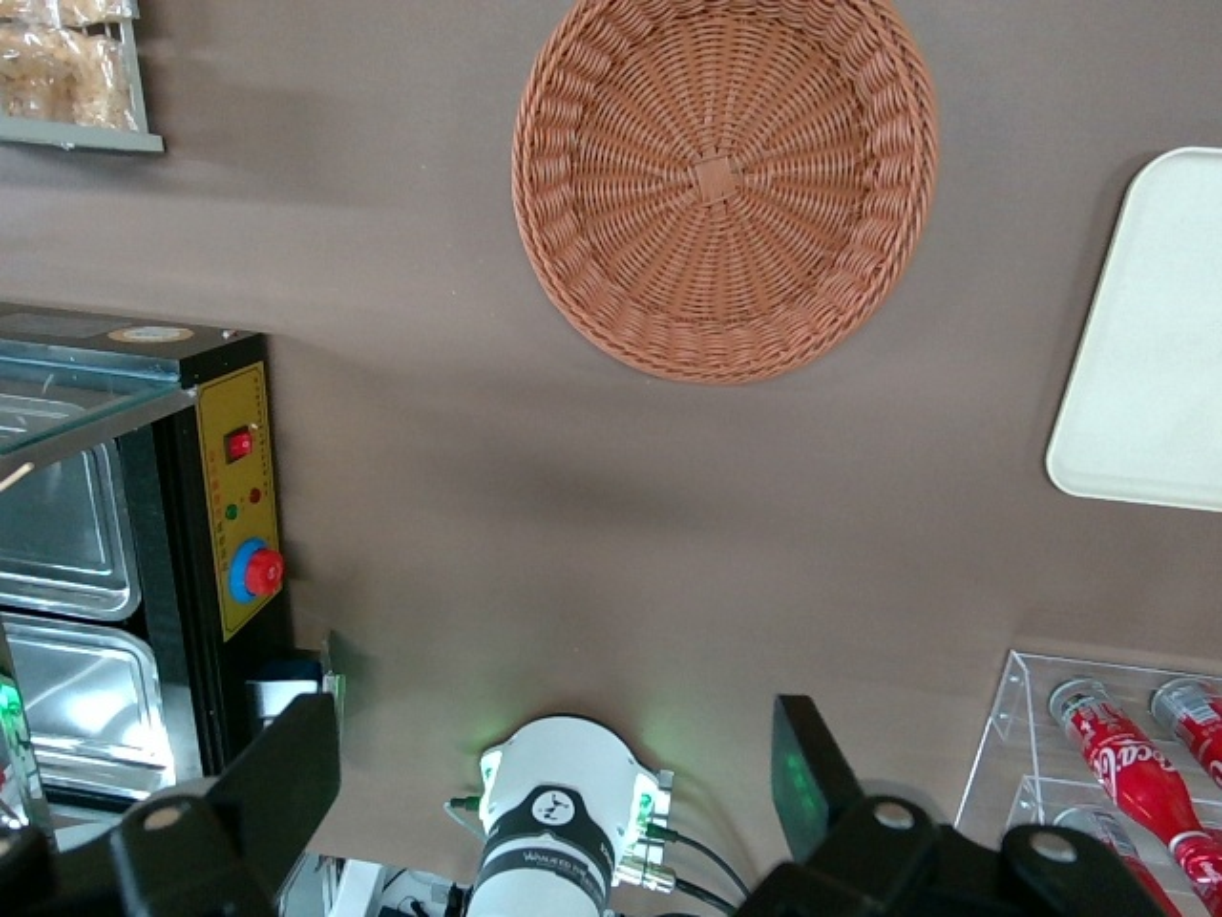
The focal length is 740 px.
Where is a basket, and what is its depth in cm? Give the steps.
Position in the image: (728, 157)
Edges: (514, 191), (930, 191)
Size in pixels = 930 - 514 = 416 px
Real size ≈ 28.9 cm
Distance = focal length × real size / size in pixels = 740 × 28.9 / 416 = 51.4 cm
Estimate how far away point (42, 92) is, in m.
0.569
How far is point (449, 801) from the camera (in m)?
0.793
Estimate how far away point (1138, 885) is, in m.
0.091
